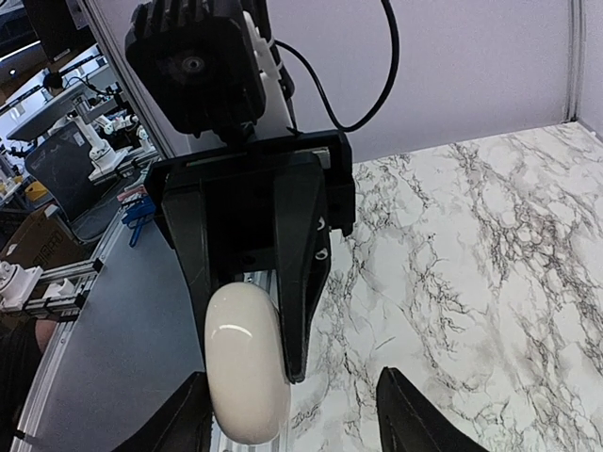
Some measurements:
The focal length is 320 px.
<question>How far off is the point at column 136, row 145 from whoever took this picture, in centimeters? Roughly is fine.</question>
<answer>126 centimeters.</answer>
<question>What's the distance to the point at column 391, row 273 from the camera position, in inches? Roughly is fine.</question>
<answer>17 inches.</answer>
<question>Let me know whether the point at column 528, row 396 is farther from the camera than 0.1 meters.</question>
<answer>Yep.</answer>
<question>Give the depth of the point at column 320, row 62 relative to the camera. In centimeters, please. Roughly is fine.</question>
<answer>59 centimeters.</answer>
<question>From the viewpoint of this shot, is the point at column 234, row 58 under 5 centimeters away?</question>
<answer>Nope.</answer>
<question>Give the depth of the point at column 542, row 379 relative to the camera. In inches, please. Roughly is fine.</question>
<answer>10 inches.</answer>
